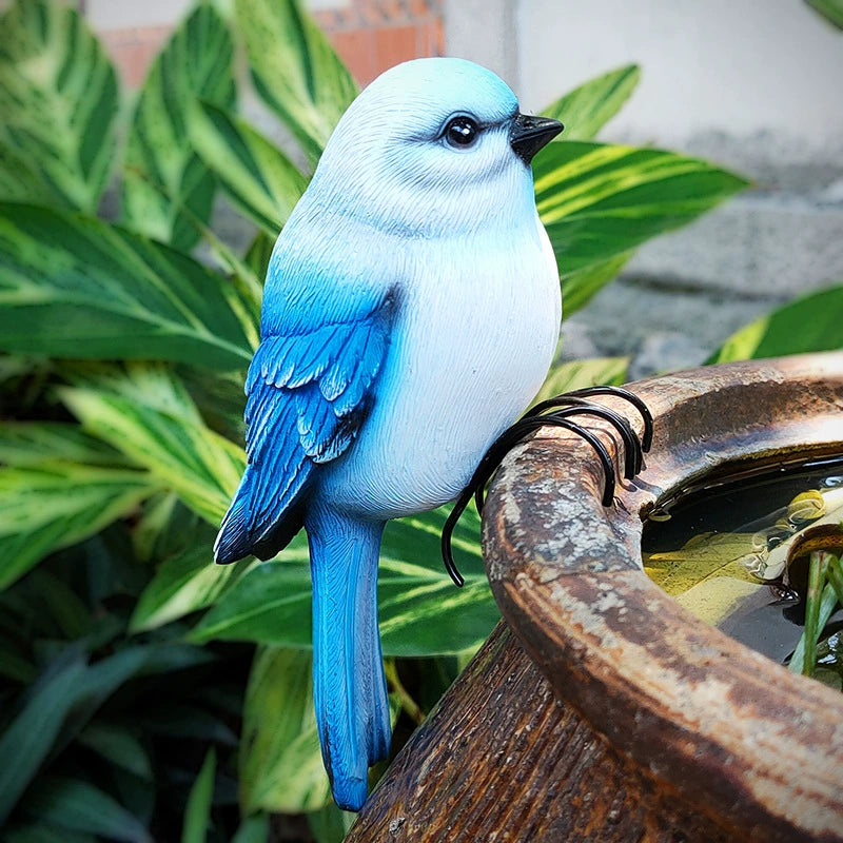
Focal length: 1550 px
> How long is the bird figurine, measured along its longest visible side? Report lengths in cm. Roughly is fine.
17 cm.
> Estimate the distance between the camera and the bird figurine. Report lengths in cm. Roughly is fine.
34 cm.
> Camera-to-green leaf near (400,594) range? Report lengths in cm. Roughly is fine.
46 cm.
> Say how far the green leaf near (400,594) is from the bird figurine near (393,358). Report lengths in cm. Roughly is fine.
14 cm.
